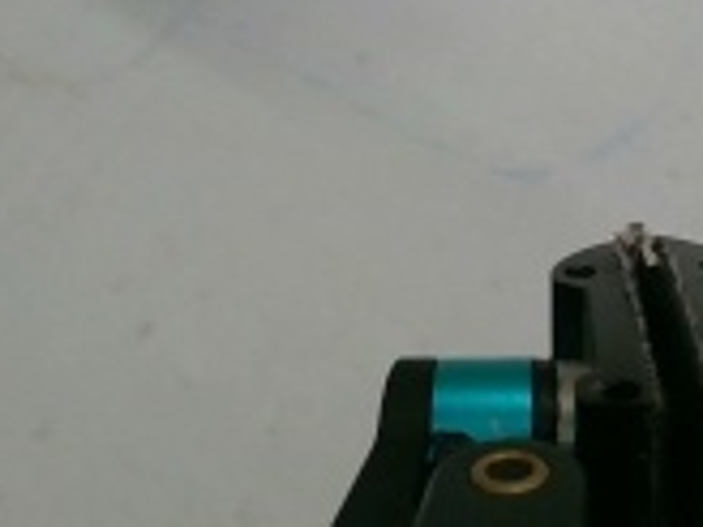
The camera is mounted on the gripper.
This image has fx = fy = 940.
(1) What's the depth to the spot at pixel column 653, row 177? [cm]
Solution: 21.2 cm
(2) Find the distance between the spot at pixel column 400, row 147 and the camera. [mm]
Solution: 236 mm
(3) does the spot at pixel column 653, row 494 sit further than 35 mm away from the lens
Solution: yes
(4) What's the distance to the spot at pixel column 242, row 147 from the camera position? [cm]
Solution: 25.1 cm
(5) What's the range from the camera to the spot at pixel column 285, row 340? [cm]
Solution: 22.5 cm
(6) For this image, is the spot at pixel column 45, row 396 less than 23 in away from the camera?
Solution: yes
